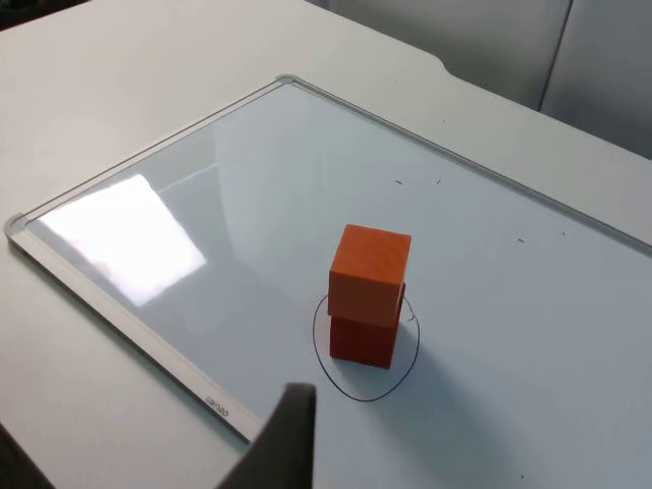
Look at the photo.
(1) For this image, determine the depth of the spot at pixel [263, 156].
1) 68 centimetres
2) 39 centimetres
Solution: 1)
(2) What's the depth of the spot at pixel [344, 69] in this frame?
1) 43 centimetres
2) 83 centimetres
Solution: 2)
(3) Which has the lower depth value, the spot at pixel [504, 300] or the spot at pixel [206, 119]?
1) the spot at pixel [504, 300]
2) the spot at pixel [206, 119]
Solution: 1)
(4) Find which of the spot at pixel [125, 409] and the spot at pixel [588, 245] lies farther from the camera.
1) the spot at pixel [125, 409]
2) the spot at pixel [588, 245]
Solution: 2)
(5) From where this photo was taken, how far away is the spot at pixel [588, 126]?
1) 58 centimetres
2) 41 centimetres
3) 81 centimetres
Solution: 3)
